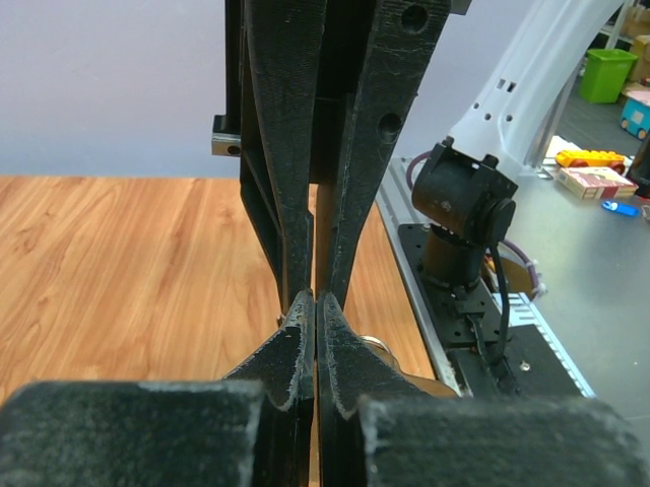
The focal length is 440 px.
### How far off is pixel (6, 387) from whoever took this picture?
34.9 centimetres.

### Relative to pixel (247, 88), how far back does pixel (172, 324) sit?
26.5 centimetres.

### Now determine: pixel (129, 228) or pixel (474, 165), which is farther from the camera?
Pixel (129, 228).

### How far away from the viewer does pixel (27, 260) sit?
47.6 centimetres.

